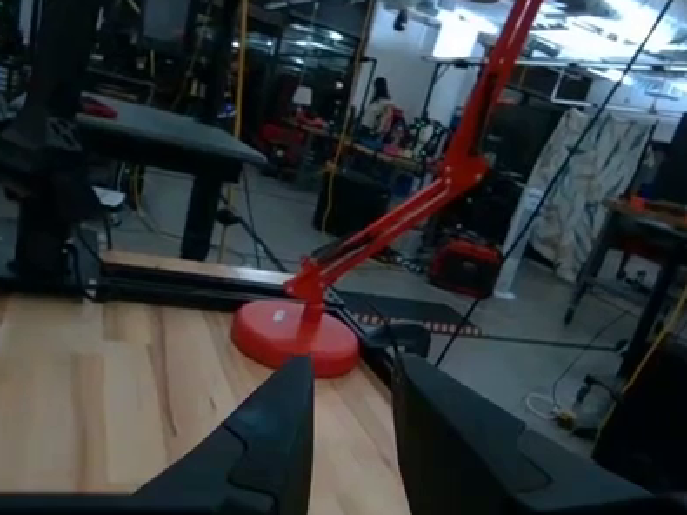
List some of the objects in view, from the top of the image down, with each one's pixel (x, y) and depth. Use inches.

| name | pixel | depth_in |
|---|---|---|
| white lamp | [458, 35] | 202.0 |
| black monitor | [517, 134] | 180.1 |

